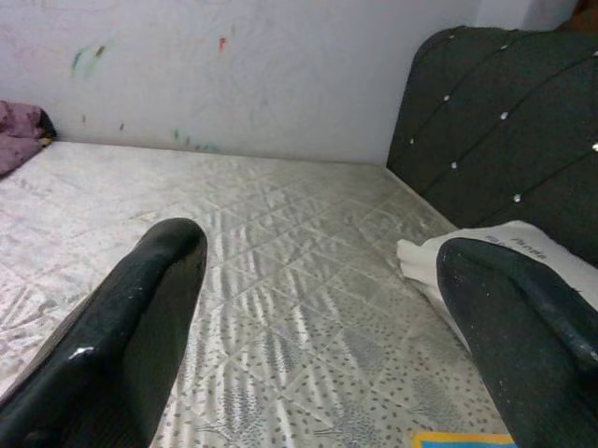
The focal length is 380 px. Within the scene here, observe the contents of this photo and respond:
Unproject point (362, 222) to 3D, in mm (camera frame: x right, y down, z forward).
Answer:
(173, -2, 1106)

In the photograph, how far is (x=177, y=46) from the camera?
126.8cm

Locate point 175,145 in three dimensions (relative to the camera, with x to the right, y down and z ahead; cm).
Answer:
(-47.4, -29.2, 141.3)

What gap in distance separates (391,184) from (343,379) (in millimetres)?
956

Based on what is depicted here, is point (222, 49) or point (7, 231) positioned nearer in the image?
point (7, 231)

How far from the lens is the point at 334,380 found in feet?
1.937

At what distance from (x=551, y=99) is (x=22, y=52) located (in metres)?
1.506

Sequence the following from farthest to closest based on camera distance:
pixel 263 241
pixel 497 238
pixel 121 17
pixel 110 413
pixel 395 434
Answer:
pixel 121 17 > pixel 263 241 > pixel 497 238 > pixel 395 434 > pixel 110 413

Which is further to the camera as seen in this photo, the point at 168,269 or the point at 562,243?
the point at 562,243

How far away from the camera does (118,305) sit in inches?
2.55

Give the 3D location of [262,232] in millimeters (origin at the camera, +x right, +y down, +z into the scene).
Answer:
(-102, 24, 959)

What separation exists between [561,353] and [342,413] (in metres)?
0.538

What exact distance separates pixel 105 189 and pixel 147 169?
19.2 centimetres

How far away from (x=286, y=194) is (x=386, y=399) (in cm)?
73.9

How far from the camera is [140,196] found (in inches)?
40.46

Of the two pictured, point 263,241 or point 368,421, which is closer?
point 368,421

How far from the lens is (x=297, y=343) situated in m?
0.648

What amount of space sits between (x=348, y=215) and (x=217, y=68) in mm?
701

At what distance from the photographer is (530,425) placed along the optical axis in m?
0.072

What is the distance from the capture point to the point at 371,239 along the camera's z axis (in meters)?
1.028

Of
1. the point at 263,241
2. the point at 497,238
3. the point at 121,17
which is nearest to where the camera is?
the point at 497,238

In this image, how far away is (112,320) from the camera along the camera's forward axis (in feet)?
0.204

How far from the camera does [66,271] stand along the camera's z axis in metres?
0.719
